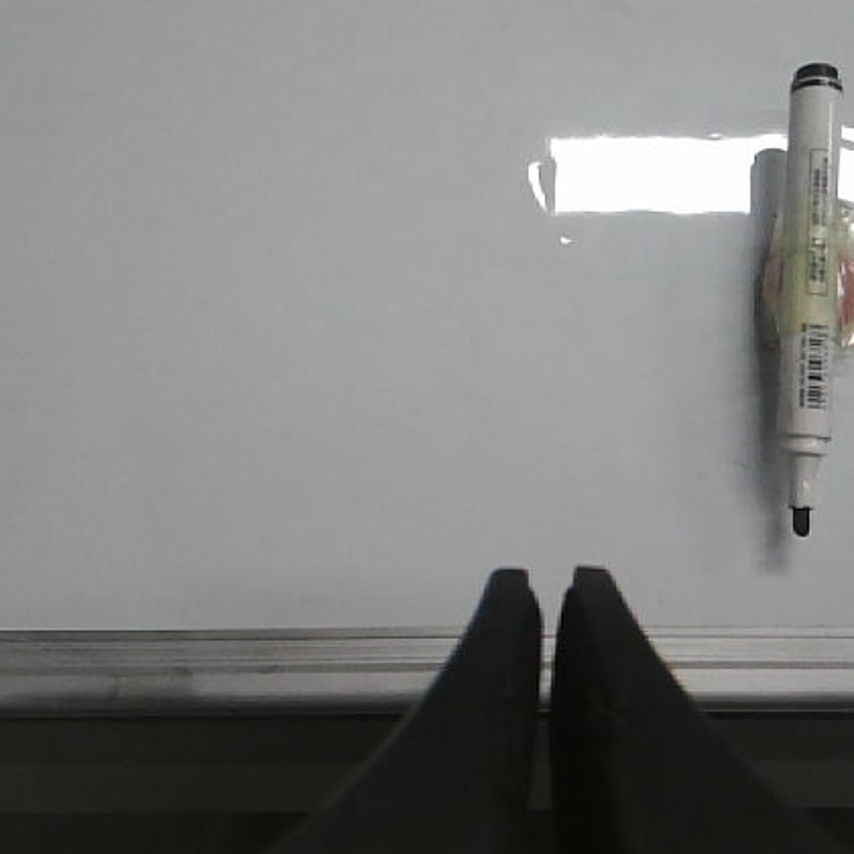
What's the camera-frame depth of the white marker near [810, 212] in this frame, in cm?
It's roughly 29.2 cm from the lens.

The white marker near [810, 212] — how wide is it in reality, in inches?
Best guess: 0.6 in.

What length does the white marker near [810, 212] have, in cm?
13.9 cm.

